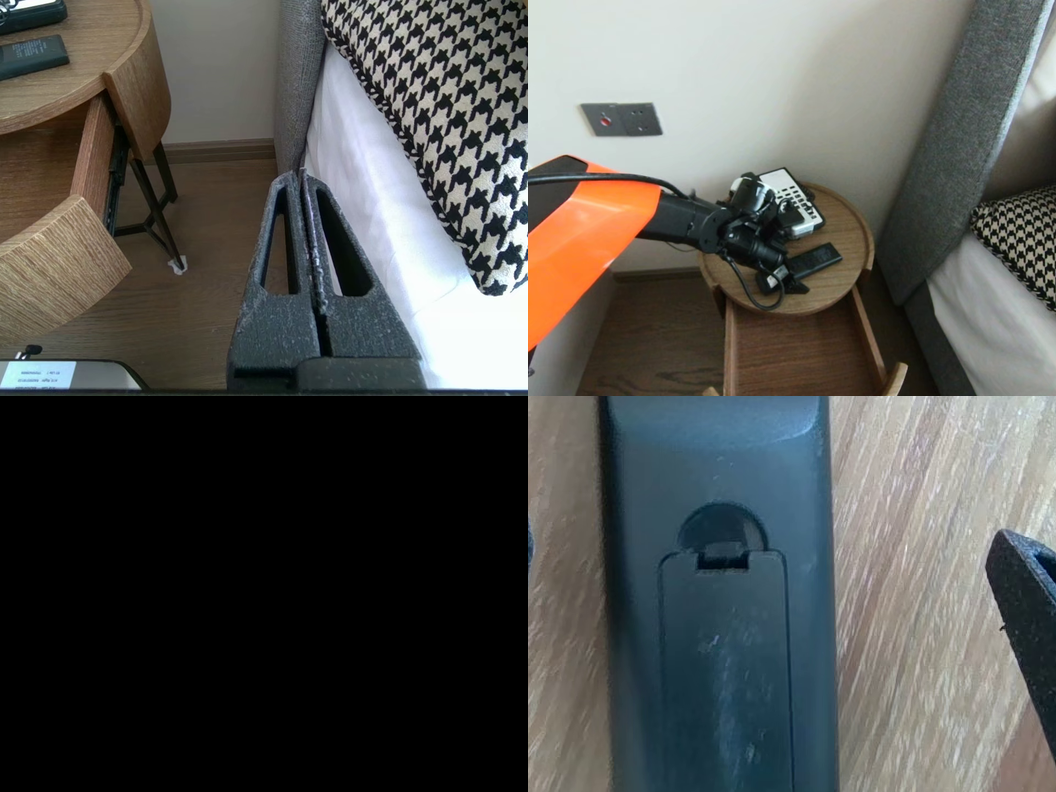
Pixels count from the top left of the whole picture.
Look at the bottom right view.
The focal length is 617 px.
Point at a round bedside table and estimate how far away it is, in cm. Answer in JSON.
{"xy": [939, 400], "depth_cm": 14.7}
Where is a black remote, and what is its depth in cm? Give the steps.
Position in the image: (713, 449)
Edges: (604, 554), (832, 547)
Apparent size = √((832 - 604)² + (554 - 547)²) = 228 px
Physical size ≈ 4.4 cm
Distance from the camera = focal length × physical size / apparent size = 617 × 4.4 / 228 = 11.9 cm
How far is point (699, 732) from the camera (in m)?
0.117
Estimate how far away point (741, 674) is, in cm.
11.6
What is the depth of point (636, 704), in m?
0.118
